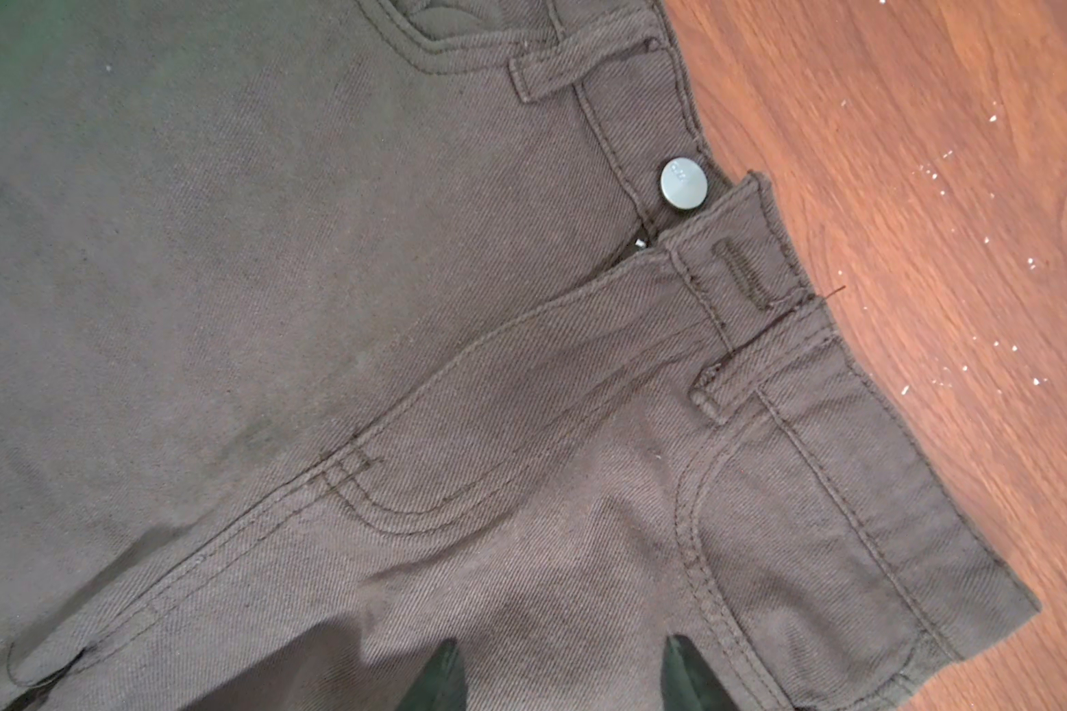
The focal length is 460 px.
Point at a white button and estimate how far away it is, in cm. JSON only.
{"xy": [684, 183], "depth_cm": 15.9}
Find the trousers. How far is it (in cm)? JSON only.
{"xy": [364, 386], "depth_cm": 16.6}
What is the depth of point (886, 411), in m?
0.167
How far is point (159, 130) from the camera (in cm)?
16.6
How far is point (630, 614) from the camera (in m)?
0.167
